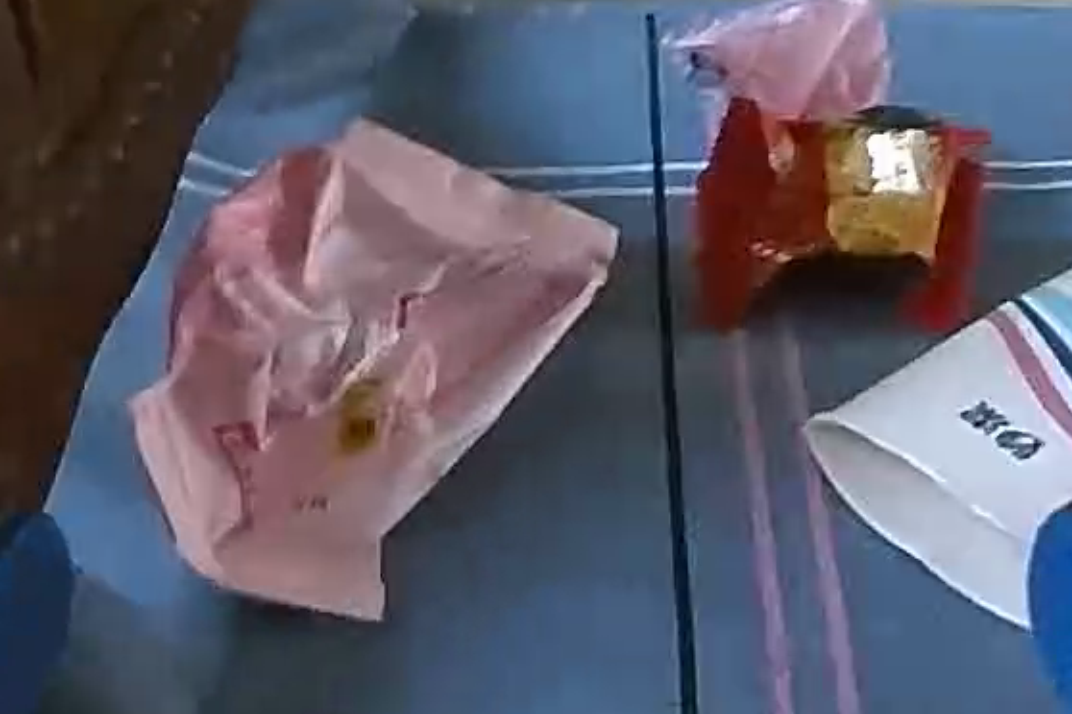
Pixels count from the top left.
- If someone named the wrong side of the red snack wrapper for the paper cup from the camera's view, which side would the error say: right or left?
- left
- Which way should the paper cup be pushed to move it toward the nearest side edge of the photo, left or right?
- right
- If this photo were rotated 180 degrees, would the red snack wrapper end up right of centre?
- no
